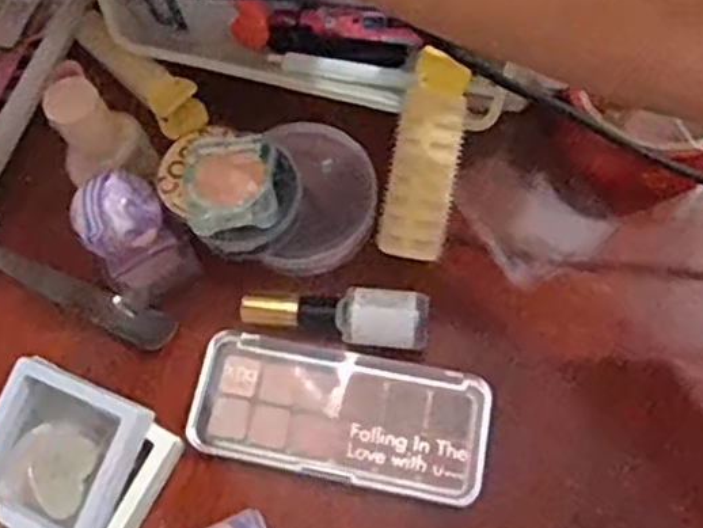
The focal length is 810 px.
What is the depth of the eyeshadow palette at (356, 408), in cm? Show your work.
Edges: (194, 388), (488, 447)
Actual span ≈ 14.3 cm
Apparent span = √((488 − 194)² + (447 − 388)²) = 300 px
Depth = focal length × actual span / apparent span = 810 × 14.3 / 300 = 38.6 cm
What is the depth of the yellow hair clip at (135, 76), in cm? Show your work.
Edges: (89, 12), (200, 132)
Actual span ≈ 9.8 cm
Apparent span = √((200 − 89)² + (132 − 12)²) = 163 px
Depth = focal length × actual span / apparent span = 810 × 9.8 / 163 = 48.7 cm
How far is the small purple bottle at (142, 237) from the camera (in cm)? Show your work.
Edges: (89, 178), (169, 294)
Actual span ≈ 7.1 cm
Apparent span = √((169 − 89)² + (294 − 178)²) = 141 px
Depth = focal length × actual span / apparent span = 810 × 7.1 / 141 = 40.8 cm
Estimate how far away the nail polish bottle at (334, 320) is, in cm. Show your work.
Edges: (239, 311), (427, 323)
Actual span ≈ 9.5 cm
Apparent span = √((427 − 239)² + (323 − 311)²) = 188 px
Depth = focal length × actual span / apparent span = 810 × 9.5 / 188 = 40.9 cm
